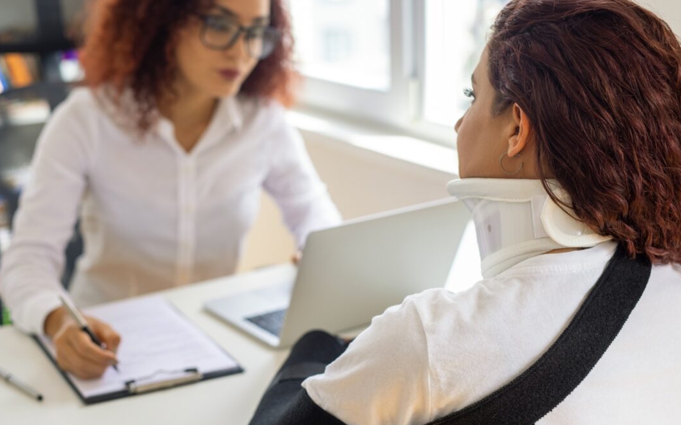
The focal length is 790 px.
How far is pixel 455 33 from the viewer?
7.75ft

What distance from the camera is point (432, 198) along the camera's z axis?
2146 mm

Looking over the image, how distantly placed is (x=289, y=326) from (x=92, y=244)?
0.80 m

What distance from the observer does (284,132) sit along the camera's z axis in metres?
2.07

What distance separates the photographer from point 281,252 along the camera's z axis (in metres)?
3.01

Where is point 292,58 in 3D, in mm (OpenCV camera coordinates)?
(-130, -418, 2147)

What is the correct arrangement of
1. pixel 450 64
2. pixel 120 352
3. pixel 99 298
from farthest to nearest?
pixel 450 64 > pixel 99 298 > pixel 120 352

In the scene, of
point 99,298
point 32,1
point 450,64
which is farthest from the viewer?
point 32,1

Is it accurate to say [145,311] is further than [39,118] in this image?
No

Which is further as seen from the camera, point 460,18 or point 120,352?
point 460,18

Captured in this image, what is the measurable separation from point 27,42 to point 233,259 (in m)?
1.57

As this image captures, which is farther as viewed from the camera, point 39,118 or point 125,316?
point 39,118

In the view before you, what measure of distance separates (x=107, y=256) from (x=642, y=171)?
1426 millimetres

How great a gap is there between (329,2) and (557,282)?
7.46 feet

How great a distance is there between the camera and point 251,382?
130 centimetres

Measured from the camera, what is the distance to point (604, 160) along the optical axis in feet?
2.78

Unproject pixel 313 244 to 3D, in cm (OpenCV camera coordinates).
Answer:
(-4, 5, 129)

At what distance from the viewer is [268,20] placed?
1997 mm

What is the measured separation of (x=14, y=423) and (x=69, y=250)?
1012 mm

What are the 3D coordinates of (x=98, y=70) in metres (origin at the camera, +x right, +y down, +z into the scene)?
(-0.59, -0.34, 1.92)

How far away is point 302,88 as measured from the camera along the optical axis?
2.30 meters

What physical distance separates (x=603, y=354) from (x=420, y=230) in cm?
58

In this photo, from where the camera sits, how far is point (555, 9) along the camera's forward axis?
0.90 m
